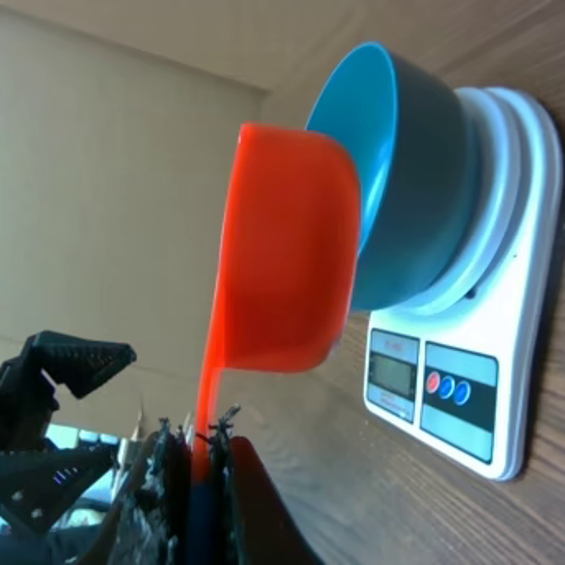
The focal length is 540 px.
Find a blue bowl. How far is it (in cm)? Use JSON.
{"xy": [415, 162], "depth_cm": 25.7}
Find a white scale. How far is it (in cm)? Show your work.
Position in the image: (453, 340)
Edges: (436, 450), (491, 88)
Apparent size = sqrt((491 - 436)**2 + (450 - 88)**2) = 366 px
Actual size ~ 20.9 cm
Depth = focal length * actual size / apparent size = 540 * 20.9 / 366 = 30.8 cm
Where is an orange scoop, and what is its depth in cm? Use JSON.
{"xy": [292, 210], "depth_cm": 10.3}
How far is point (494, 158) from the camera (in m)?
0.277
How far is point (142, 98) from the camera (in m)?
1.054
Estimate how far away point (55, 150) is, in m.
1.050
